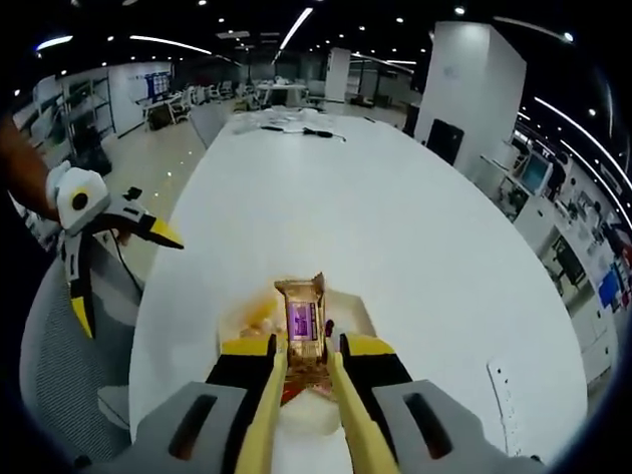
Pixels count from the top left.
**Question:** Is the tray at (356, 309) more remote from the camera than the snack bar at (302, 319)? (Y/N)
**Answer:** Y

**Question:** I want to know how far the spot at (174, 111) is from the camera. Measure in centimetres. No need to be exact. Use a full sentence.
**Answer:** The estimated depth of the spot at (174, 111) from the camera is 377 cm.

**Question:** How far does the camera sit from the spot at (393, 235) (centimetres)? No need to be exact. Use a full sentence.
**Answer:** From the lens, the spot at (393, 235) is about 45 cm away.

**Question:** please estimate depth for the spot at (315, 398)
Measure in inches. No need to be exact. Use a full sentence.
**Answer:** The range from the camera to the spot at (315, 398) is 8 in.

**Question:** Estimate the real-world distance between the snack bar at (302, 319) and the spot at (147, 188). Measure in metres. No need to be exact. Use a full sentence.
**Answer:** Measured in 3D, the distance from the snack bar at (302, 319) to the spot at (147, 188) is 2.90 m.

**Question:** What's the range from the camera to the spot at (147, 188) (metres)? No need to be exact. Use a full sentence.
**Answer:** The camera is separated from the spot at (147, 188) by 2.01 m.

